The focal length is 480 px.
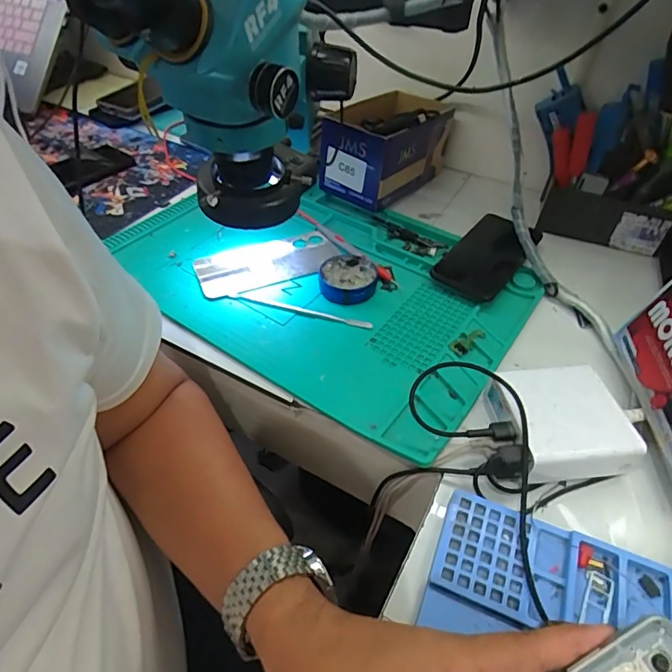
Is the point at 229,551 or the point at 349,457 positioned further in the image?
the point at 349,457

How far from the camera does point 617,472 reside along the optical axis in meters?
0.363

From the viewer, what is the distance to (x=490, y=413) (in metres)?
0.406

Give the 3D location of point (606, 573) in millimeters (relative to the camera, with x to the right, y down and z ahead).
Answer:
(178, 156, 312)

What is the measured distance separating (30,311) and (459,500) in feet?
0.950

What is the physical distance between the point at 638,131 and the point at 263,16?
0.448 meters

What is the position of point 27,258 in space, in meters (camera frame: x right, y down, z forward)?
(-0.137, -0.034, 0.211)

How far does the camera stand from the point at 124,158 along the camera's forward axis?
0.722 metres

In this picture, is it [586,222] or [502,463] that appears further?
[586,222]

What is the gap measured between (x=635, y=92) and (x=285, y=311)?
0.444 m

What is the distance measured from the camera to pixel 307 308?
49.1cm

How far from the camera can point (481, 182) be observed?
693 millimetres

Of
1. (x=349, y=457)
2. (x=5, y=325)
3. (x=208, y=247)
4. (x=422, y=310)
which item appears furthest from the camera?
(x=208, y=247)

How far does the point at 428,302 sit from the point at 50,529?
0.383m

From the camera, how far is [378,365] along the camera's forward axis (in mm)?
445

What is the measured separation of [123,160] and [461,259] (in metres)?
0.525

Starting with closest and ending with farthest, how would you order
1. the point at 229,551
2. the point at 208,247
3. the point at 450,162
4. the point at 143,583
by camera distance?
the point at 229,551, the point at 143,583, the point at 208,247, the point at 450,162

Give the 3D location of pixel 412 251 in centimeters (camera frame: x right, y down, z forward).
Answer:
(9.2, -10.2, 57.2)

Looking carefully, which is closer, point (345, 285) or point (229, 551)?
point (229, 551)

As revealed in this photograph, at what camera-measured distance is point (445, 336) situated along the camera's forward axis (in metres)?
0.465

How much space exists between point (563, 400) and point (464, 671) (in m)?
0.221

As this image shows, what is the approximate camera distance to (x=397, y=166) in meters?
0.597

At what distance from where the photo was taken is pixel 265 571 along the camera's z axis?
276mm
